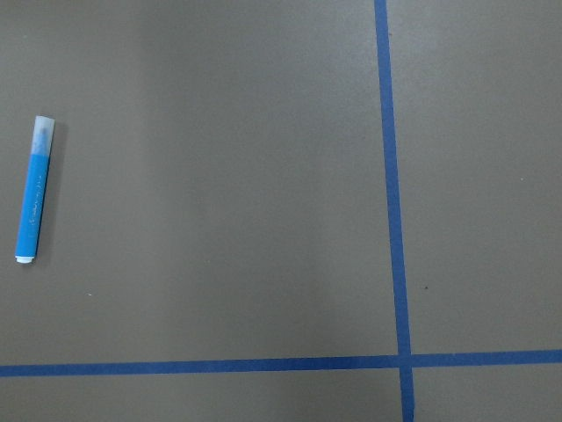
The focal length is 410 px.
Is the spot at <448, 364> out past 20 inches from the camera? No
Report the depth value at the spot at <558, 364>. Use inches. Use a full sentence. The spot at <558, 364> appears at a camera distance of 12.2 inches.
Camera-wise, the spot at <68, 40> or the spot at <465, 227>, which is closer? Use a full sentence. Comparing the spot at <68, 40> and the spot at <465, 227>, the smaller distance from the camera belongs to the spot at <465, 227>.
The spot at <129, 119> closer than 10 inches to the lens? No
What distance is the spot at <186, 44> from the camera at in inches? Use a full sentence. The estimated depth of the spot at <186, 44> from the camera is 14.5 inches.
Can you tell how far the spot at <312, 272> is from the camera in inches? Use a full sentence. The spot at <312, 272> sits 13.4 inches from the camera.
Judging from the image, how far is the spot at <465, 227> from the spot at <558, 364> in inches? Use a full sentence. Going straight from the spot at <465, 227> to the spot at <558, 364> covers 4.9 inches.
